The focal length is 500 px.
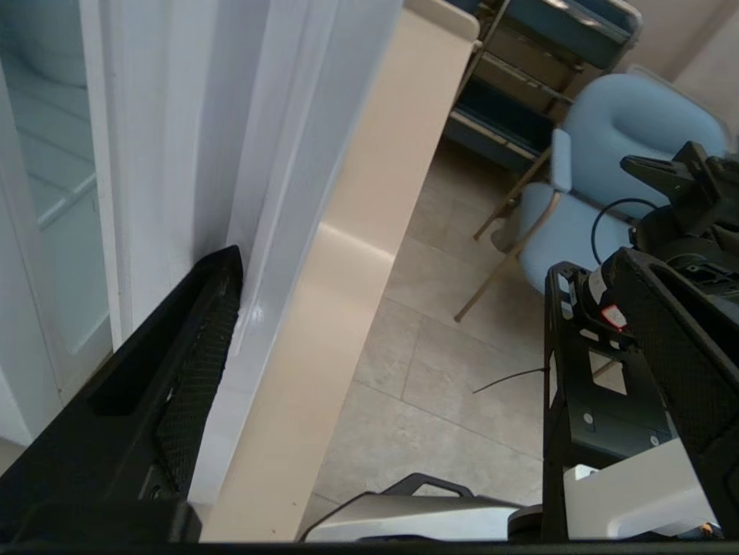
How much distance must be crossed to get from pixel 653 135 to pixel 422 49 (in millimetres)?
1522

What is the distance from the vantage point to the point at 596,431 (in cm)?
52.1

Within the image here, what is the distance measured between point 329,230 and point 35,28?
0.239 m

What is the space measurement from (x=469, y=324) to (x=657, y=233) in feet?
4.203

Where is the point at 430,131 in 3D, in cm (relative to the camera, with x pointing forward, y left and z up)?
(59.8, -7.4, 17.4)

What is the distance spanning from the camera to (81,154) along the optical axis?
32.5 cm

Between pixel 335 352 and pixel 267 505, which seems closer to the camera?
pixel 267 505

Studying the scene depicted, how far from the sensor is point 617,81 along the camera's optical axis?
6.077ft

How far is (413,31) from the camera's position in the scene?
0.756 m

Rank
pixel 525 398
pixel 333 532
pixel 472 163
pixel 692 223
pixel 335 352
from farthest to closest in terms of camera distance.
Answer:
pixel 472 163 > pixel 525 398 > pixel 333 532 > pixel 692 223 > pixel 335 352

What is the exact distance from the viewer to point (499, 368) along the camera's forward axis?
5.826 feet

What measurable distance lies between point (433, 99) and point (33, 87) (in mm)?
454

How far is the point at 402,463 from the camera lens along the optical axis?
138.8cm

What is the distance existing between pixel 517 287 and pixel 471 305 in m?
0.316

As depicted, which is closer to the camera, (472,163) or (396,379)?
(396,379)

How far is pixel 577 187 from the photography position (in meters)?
1.799

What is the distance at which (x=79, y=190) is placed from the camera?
0.311 meters

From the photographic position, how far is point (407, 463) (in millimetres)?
1395

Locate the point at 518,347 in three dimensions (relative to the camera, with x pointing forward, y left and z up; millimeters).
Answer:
(1880, -565, -261)

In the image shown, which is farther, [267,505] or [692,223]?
[692,223]

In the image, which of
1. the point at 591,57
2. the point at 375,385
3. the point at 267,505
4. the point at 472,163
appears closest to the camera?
the point at 267,505

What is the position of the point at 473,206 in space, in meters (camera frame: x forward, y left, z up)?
(2.260, -0.473, 0.321)

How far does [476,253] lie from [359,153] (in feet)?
5.354
